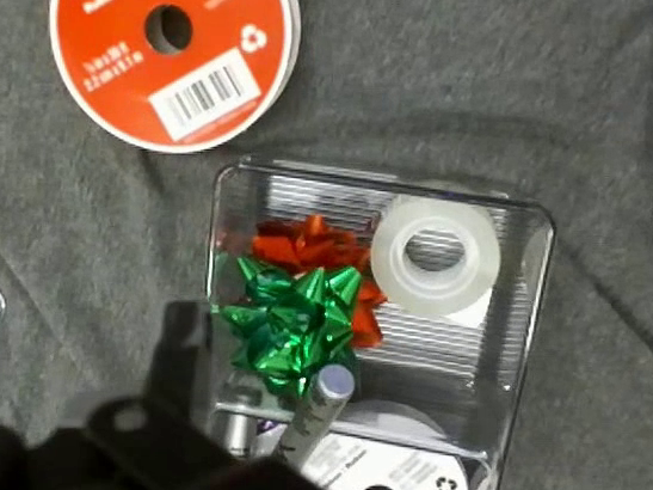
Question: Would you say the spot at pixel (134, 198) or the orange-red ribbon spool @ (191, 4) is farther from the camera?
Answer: the spot at pixel (134, 198)

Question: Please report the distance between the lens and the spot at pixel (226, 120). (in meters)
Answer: 0.359 m

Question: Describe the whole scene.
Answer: A clear plastic container sits on grey fabric, holding shiny gift bows, a roll of tape and a spool with a white label. A spool with an orange-red label lies outside it near the top left. Dark, blurry gripper parts reach in from the lower left.

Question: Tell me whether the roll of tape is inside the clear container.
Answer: Yes, the roll of tape is inside the clear container.

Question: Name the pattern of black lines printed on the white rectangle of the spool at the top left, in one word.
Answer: Barcode

